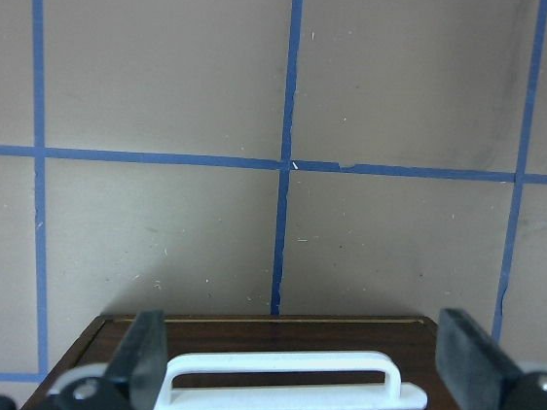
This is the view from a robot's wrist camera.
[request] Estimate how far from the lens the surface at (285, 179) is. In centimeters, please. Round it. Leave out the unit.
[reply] 46
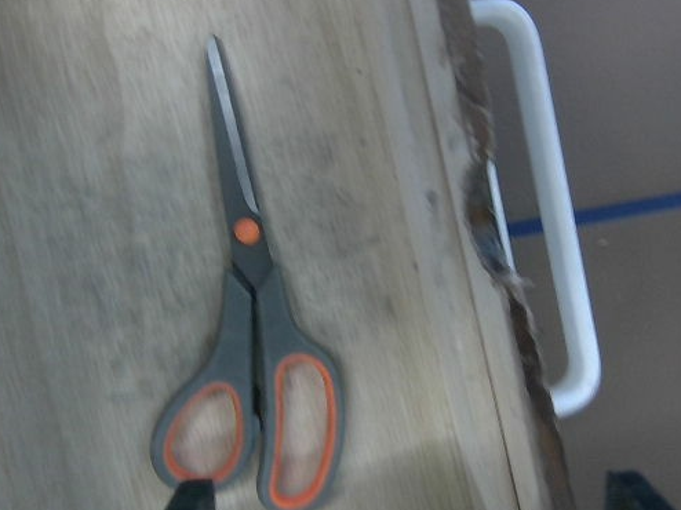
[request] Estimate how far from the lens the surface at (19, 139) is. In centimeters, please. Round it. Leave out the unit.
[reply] 25
